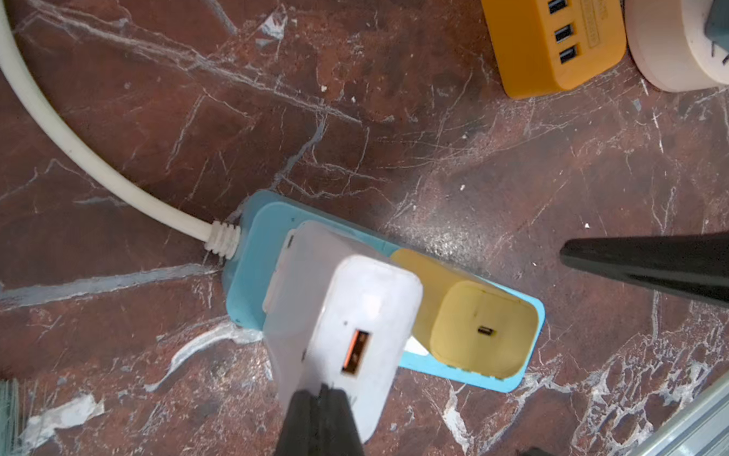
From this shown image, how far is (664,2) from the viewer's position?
0.691 feet

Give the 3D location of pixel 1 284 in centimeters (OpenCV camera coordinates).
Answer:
(-14.3, 2.1, 12.7)

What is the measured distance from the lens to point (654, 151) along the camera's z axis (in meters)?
0.262

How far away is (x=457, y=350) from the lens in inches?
5.08

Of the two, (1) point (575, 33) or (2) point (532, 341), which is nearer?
(2) point (532, 341)

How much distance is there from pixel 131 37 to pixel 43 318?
0.113 meters

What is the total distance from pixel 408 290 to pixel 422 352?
0.082m

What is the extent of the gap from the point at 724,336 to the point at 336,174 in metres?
0.350

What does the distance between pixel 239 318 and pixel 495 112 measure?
16.6cm

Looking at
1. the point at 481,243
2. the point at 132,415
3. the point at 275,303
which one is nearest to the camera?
the point at 275,303

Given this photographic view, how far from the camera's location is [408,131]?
187mm

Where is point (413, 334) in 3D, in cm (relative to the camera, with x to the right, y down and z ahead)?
(1.6, 3.4, 13.3)

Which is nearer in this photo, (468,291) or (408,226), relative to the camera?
(468,291)

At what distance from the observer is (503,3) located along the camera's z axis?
18.0 cm

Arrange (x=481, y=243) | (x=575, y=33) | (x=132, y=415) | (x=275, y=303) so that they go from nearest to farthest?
(x=275, y=303) < (x=132, y=415) < (x=575, y=33) < (x=481, y=243)

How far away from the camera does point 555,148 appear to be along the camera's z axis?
22.8 cm

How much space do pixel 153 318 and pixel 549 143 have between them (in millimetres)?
230

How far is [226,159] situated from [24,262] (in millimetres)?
88

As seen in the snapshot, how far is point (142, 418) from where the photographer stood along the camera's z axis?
15.9 centimetres

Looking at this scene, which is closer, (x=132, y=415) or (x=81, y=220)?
(x=81, y=220)

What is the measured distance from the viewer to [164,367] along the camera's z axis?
6.26 inches

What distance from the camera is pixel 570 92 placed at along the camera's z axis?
0.738ft

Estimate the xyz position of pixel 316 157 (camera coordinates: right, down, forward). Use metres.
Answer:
(-0.023, -0.032, 0.170)
